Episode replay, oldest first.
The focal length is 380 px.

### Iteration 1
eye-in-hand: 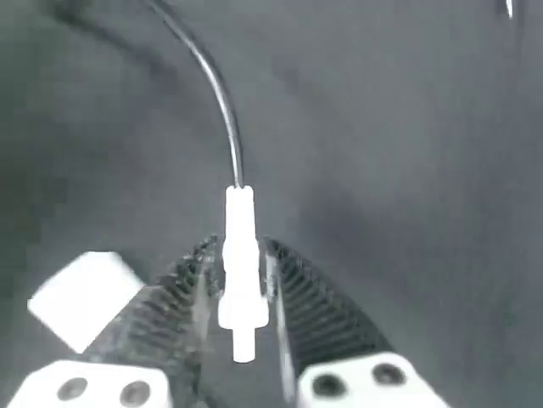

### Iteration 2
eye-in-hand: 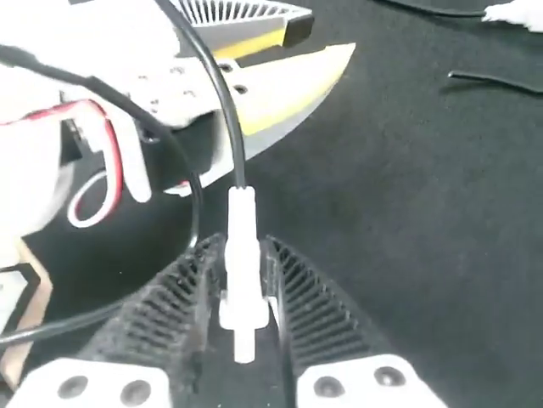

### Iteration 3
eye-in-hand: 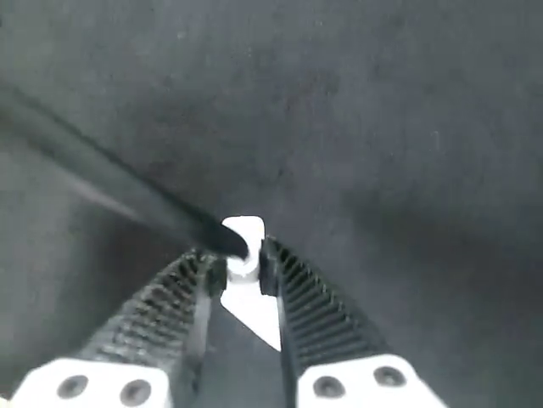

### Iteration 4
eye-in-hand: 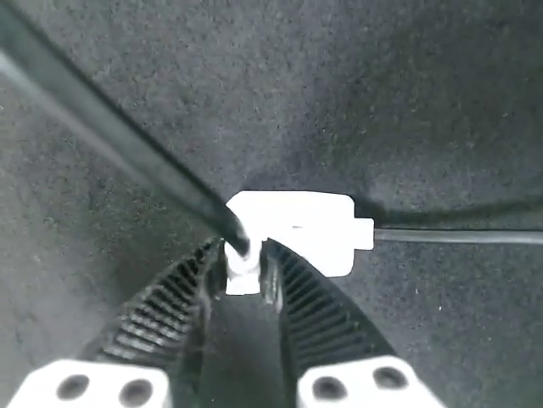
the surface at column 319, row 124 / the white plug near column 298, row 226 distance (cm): 3.9
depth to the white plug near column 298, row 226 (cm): 14.4
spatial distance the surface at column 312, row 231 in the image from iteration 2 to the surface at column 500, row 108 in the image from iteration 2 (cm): 15.8
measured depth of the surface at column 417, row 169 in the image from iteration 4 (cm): 13.8
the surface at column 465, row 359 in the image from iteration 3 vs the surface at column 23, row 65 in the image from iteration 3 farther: surface at column 23, row 65 in the image from iteration 3
